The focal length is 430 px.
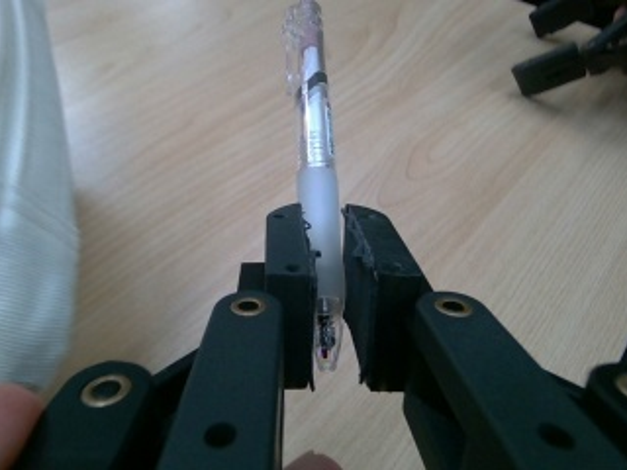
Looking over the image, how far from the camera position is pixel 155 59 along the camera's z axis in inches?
12.18

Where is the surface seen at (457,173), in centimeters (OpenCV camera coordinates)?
(8.5, -3.7, 26.1)

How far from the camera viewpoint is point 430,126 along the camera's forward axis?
0.940ft

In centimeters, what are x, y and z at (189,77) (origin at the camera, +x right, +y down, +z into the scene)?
(-9.0, -11.3, 29.9)

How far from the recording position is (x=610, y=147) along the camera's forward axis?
0.289 metres

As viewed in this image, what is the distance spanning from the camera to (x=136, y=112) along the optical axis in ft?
0.886

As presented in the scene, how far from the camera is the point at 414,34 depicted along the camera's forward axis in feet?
1.184

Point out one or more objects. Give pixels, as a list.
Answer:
- pen (316, 147)

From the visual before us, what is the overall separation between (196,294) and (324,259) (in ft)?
0.365

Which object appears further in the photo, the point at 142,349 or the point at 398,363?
the point at 142,349

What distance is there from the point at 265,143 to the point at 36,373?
192 mm

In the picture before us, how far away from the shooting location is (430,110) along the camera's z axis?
298 mm

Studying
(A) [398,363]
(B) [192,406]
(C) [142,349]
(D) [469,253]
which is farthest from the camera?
(D) [469,253]

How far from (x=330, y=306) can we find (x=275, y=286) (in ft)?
0.070

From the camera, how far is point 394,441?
6.51 inches

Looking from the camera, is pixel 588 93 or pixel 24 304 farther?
pixel 588 93

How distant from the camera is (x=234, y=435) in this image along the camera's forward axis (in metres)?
0.051

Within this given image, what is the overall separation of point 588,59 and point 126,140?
0.954ft
